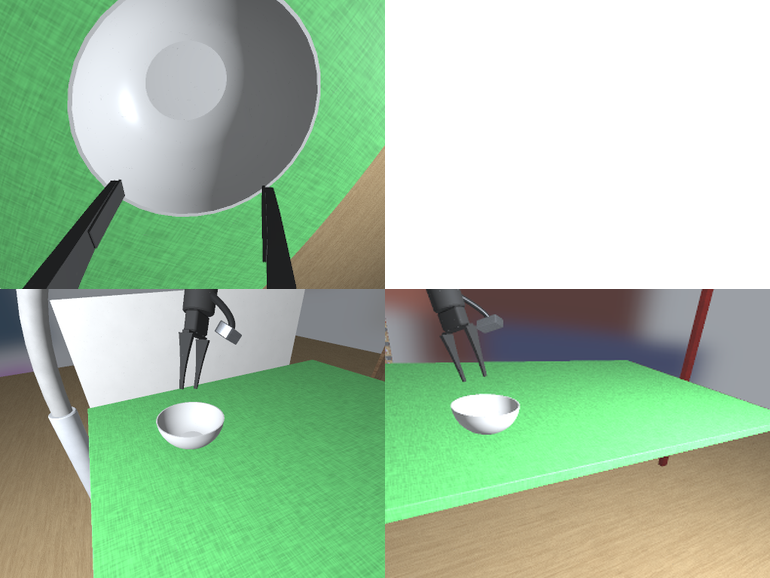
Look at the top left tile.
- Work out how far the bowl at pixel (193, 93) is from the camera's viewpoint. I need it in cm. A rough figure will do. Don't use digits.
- Twenty-seven centimetres.
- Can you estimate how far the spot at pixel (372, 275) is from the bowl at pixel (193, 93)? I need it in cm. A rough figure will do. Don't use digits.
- Two hundred eighty centimetres.
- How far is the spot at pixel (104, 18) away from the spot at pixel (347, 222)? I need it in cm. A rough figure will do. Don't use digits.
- One hundred ninety-nine centimetres.
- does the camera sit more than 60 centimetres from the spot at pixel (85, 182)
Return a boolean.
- False
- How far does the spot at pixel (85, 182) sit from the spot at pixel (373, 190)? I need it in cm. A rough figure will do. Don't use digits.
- One hundred eighty-nine centimetres.
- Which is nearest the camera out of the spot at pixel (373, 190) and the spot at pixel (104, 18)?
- The spot at pixel (104, 18).
